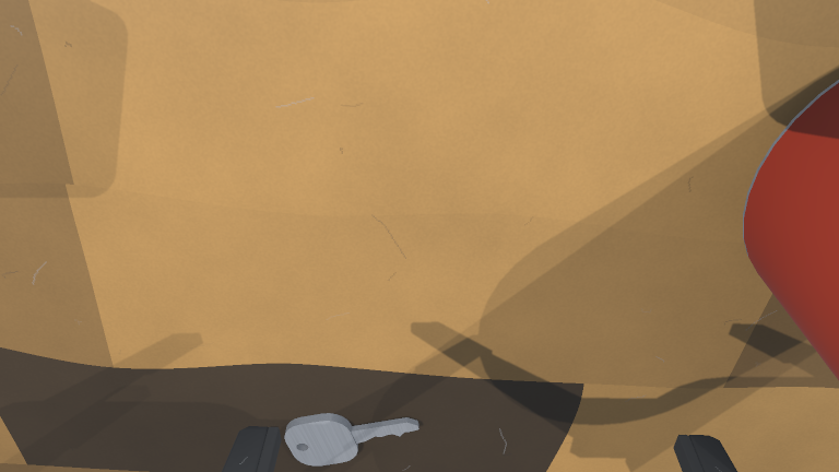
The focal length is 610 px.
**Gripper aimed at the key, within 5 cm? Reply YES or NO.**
NO

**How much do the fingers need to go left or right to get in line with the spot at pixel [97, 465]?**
Left: 12.5 cm

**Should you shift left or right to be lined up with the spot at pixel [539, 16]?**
Right

